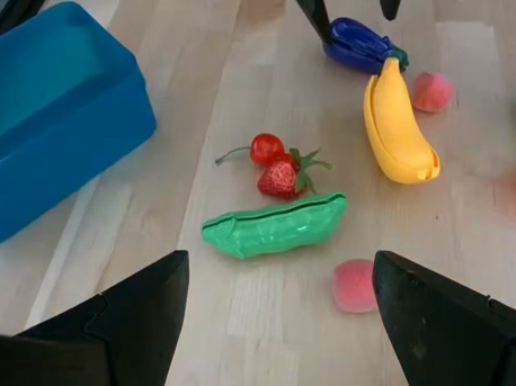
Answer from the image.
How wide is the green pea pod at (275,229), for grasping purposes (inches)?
1.1 in

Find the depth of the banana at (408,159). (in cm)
22.5 cm

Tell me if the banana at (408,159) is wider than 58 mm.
no

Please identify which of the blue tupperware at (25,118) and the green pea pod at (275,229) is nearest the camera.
the green pea pod

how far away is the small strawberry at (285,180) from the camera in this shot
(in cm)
24.2 cm

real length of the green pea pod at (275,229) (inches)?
3.3 in

